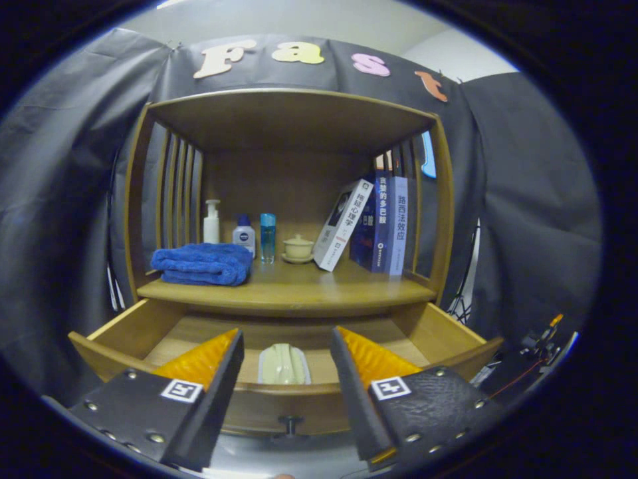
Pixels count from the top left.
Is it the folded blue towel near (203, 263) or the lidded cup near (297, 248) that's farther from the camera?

the lidded cup

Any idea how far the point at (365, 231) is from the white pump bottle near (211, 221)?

40.1 cm

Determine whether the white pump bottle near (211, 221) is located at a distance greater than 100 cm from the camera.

nope

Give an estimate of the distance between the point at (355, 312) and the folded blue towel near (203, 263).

35.2 cm

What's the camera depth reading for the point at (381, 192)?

48.3 cm

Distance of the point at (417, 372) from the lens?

7.1 cm

